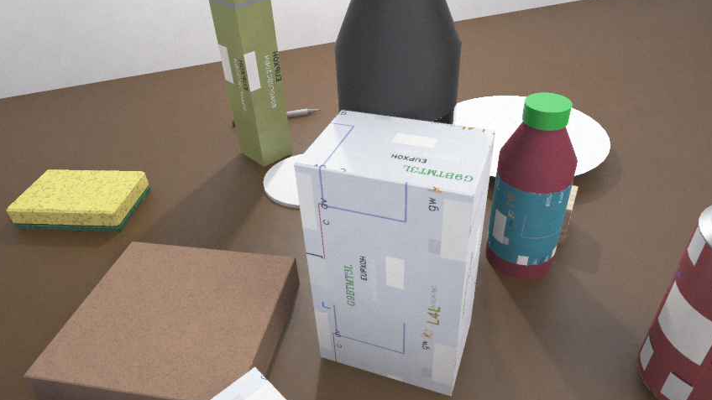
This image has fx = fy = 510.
How much is the distance from the surface at x=577, y=64 to the bottle at pixel x=531, y=189 in cm? 46.8 centimeters
How far off is the bottle at pixel x=531, y=189 from whoever took this picture in cm? 35.2 centimeters
How far is the box at pixel x=167, y=330 to the sponge at pixel x=80, y=200 in cm? 20.9 centimeters
Figure out whether the box at pixel x=167, y=330 or the surface at x=245, y=2 is nearer the camera. The box at pixel x=167, y=330
